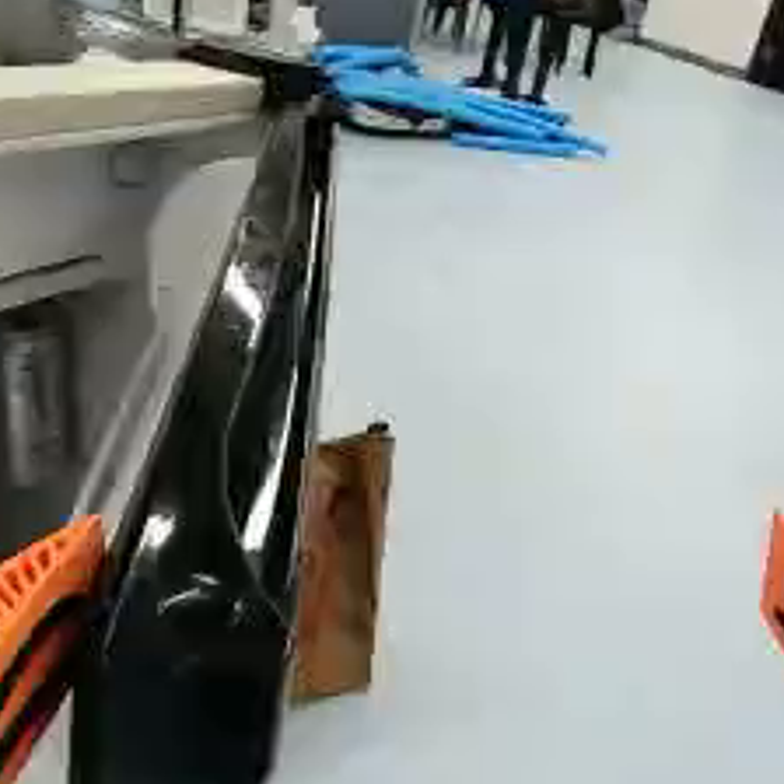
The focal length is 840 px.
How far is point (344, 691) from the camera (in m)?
1.105
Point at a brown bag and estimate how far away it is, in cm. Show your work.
Position in the image: (344, 509)
Opposite edges: (327, 694), (353, 436)
Size in pixels = √((353 - 327)² + (694 - 436)²) = 259 px
Real size ≈ 34.7 cm
Depth = focal length × real size / size in pixels = 840 × 34.7 / 259 = 112.5 cm
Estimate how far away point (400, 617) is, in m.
1.231
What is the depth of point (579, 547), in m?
1.468
